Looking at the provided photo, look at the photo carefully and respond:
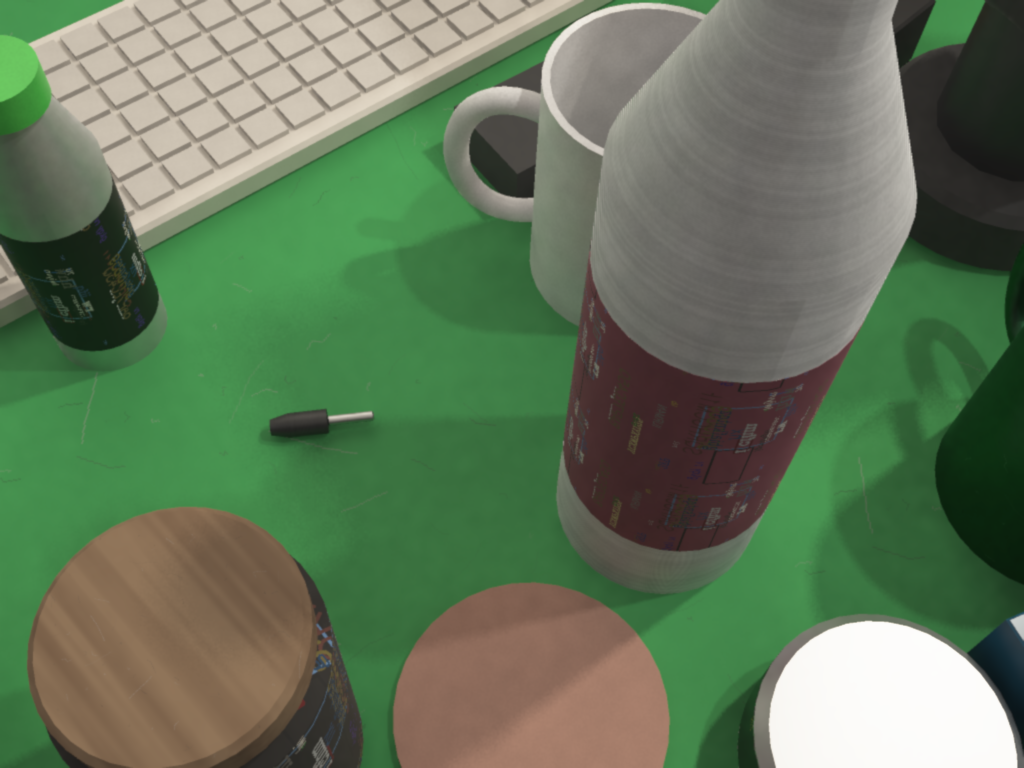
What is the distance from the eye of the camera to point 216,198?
49.6 cm

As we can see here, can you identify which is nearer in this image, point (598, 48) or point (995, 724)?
point (995, 724)

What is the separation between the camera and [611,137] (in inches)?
11.02

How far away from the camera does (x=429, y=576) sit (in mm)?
421

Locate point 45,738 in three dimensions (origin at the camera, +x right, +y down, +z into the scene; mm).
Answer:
(-157, 119, 388)

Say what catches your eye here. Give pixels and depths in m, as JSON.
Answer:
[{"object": "jar", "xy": [190, 652], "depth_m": 0.279}]

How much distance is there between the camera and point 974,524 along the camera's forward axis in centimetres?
42.2

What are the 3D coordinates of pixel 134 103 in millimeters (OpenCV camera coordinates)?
(-168, -125, 513)

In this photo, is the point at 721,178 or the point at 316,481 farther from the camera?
the point at 316,481

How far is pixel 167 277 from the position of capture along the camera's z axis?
486mm

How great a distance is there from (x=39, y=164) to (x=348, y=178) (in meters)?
0.168

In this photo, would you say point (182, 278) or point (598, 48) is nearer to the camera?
point (598, 48)

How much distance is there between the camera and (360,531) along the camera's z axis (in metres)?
0.429

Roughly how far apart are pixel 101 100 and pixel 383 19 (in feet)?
0.440

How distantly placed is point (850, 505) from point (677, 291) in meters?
0.206

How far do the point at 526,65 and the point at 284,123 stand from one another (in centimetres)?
12.2

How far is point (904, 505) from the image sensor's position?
0.441 meters

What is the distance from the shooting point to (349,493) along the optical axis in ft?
1.433
